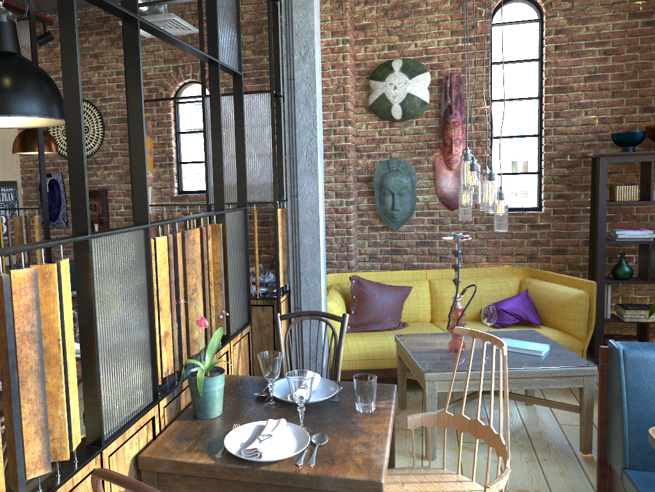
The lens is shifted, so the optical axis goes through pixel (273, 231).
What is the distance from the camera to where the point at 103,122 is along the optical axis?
5.58 meters

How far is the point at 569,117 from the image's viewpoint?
14.9 feet

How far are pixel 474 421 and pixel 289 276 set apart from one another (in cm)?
193

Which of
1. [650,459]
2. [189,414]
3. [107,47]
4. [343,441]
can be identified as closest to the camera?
[343,441]

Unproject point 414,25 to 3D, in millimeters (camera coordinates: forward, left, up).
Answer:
(4788, -1187, 1748)

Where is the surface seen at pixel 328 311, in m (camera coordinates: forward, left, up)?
(3.97, -0.38, -0.56)

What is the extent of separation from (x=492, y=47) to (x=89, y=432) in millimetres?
4485

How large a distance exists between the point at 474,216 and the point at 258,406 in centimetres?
334

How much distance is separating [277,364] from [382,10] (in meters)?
3.77

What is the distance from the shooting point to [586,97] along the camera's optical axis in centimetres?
450

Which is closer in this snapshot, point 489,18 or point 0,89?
point 0,89

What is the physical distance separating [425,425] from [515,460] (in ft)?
4.10

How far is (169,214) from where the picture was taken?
5.54m

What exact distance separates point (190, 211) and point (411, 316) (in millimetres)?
2309

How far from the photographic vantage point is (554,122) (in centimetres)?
458

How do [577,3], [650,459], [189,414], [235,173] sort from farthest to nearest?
1. [577,3]
2. [235,173]
3. [650,459]
4. [189,414]

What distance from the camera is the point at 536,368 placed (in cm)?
302

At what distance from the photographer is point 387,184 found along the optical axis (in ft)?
15.9

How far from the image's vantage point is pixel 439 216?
16.0 ft

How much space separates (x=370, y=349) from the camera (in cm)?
400

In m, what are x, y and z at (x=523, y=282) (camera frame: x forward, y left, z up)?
(4.58, -2.03, -0.41)

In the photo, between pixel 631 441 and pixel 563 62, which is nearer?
pixel 631 441
